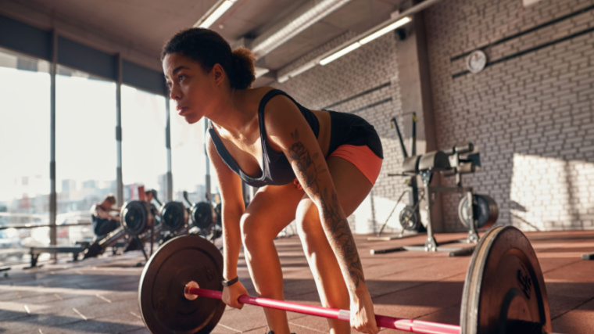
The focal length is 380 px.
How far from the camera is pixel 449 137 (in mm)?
7203

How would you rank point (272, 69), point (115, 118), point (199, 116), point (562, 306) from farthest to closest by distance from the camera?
1. point (272, 69)
2. point (115, 118)
3. point (562, 306)
4. point (199, 116)

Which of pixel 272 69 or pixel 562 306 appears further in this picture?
pixel 272 69

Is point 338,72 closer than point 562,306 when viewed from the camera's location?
No

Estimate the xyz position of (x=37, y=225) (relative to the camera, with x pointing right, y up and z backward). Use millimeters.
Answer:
(-4169, -940, -6094)

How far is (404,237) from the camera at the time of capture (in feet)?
20.0

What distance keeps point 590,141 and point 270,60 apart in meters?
7.27

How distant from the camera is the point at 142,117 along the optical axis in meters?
8.87

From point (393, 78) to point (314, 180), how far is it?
741 cm

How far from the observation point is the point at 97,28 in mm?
7957

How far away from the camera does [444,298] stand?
2006mm

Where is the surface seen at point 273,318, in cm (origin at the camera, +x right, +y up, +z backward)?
(-8, -51, -129)

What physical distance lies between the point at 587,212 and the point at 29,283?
23.7ft

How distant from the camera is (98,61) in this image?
26.6 ft

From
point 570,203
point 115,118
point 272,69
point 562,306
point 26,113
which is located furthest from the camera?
point 272,69

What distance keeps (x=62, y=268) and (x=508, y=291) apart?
604cm

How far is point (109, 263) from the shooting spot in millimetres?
5695

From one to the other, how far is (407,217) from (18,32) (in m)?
7.63

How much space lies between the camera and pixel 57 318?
2.15 meters

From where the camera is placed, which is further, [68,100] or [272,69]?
[272,69]

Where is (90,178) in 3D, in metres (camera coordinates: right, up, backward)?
(-4.22, -0.24, -7.76)

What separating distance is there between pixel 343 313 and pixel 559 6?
6821 millimetres

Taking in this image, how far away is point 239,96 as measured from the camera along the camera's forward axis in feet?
4.08
